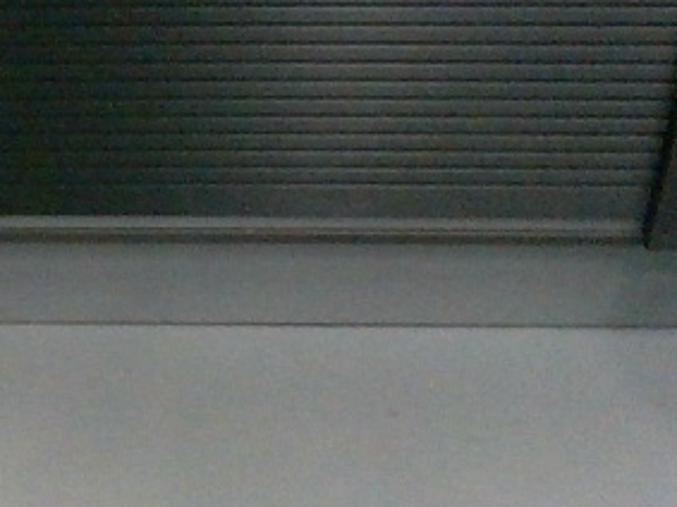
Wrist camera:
Quick sanity check: point 544,204 more than 1 metre out from the camera? Yes
What's the distance from my viewpoint to point 675,204? Tell me briefly. Close to 1.28 metres.
How far does point 206,144 sit from point 465,130? Tell me briefly. Looks like 0.32 metres.
For this image, determine the depth of point 206,144. Tell me briefly. About 1.22 metres from the camera.
